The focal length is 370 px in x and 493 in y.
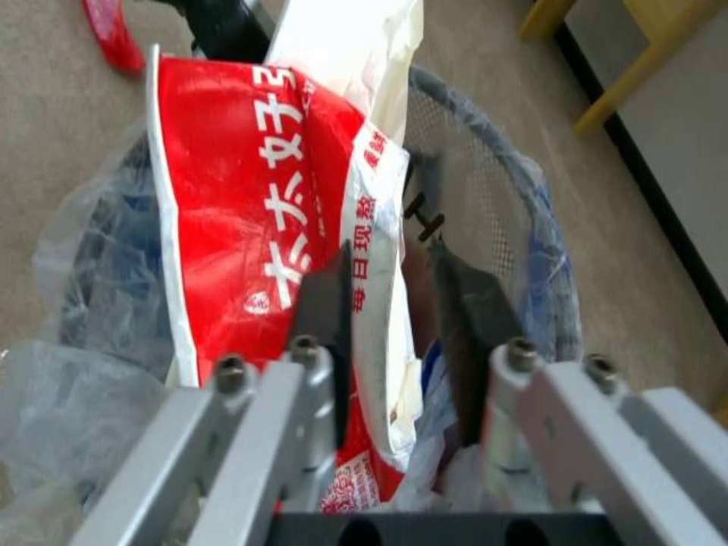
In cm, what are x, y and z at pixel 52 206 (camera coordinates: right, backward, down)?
(-41.5, -49.1, -6.8)

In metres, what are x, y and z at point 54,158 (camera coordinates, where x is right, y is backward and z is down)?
(-0.430, -0.513, -0.121)

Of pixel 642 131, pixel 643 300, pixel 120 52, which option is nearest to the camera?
pixel 120 52

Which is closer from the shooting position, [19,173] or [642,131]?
[19,173]

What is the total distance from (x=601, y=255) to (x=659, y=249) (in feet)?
1.026

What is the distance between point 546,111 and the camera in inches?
43.62

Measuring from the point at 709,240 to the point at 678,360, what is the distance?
0.381 m

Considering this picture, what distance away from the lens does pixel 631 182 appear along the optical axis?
3.912 feet

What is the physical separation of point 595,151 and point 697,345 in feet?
1.631

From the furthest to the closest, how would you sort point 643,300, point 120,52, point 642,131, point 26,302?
point 642,131 > point 643,300 > point 120,52 > point 26,302

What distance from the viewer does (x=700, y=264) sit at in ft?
3.691

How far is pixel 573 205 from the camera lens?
38.90 inches

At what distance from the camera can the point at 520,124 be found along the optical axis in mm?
1018

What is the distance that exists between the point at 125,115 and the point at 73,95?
7.0cm

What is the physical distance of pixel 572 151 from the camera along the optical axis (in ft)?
3.590

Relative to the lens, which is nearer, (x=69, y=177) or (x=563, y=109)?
(x=69, y=177)

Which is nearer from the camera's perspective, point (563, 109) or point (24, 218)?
point (24, 218)

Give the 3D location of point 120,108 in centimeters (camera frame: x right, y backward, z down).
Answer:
(-38.2, -57.8, -19.6)

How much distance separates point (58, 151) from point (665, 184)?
5.055 ft

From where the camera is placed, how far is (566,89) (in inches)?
48.29

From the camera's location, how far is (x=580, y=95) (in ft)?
4.124

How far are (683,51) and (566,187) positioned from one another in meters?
0.506

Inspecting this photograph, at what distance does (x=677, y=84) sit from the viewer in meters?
1.111
